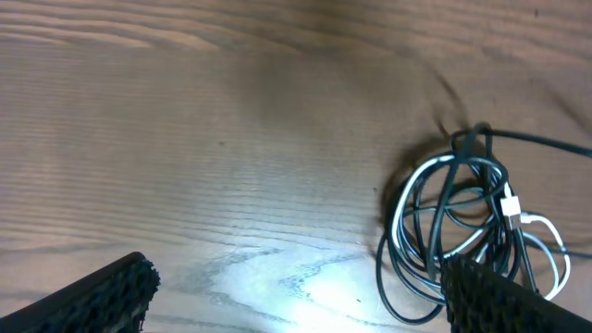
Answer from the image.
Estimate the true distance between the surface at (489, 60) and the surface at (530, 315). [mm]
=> 277 millimeters.
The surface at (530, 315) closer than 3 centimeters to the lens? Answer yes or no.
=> No.
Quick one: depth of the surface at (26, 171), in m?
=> 0.27 meters.
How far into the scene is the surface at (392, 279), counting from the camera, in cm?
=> 28 centimeters.
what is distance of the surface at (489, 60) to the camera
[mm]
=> 272 millimeters.
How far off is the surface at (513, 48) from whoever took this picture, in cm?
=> 27 centimeters.
